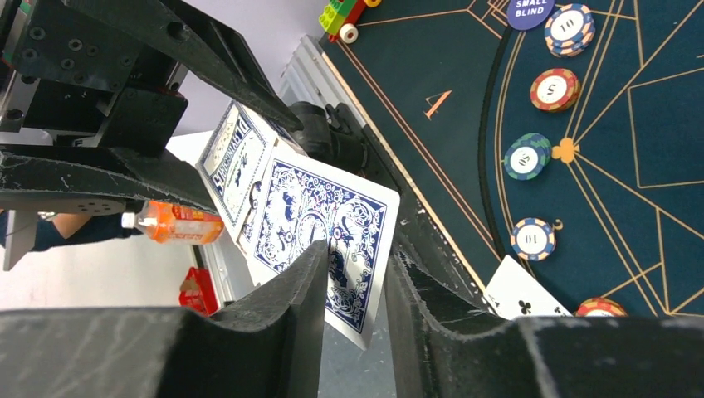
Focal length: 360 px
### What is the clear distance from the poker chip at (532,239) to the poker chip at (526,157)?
Roughly 1.5 inches

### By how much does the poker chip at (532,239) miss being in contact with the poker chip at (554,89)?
Roughly 4.1 inches

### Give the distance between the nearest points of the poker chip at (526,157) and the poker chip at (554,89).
Roughly 0.9 inches

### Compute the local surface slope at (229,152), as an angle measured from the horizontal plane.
Roughly 4 degrees

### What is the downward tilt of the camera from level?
Roughly 43 degrees

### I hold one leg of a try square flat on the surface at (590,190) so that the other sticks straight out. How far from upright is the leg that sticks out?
Roughly 0 degrees

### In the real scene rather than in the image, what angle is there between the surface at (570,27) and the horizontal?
Roughly 2 degrees

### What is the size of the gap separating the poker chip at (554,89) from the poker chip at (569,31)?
Roughly 0.5 inches

